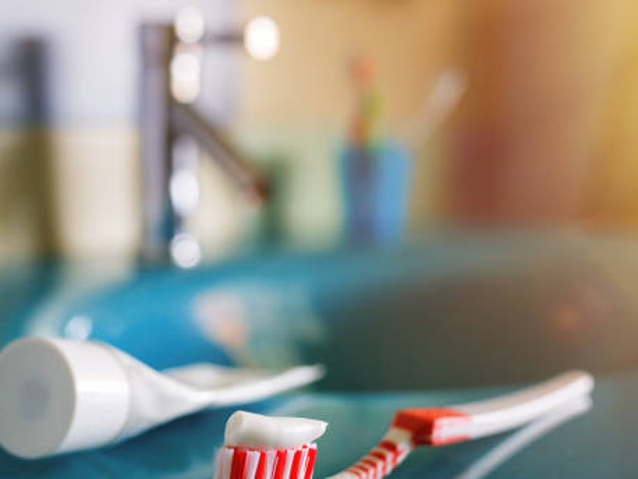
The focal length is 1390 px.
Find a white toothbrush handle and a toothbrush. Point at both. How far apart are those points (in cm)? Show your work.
White toothbrush handle: pixel (491, 411), depth ≈ 43.2 cm
Toothbrush: pixel (291, 451), depth ≈ 34.6 cm
Offset in the image plane ≈ 5.8 cm
Depth offset = 43.2 - 34.6 = 8.6 cm
Straight-line distance = √(offset in the image plane² + depth offset²) = √(5.8² + 8.6²) = 10.4 cm
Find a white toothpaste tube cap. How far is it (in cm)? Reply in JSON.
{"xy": [55, 397], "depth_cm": 38.2}
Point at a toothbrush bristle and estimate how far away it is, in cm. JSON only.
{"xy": [262, 472], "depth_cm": 34.5}
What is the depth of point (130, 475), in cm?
40.2
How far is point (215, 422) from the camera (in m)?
0.450
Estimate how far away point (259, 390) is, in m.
0.463
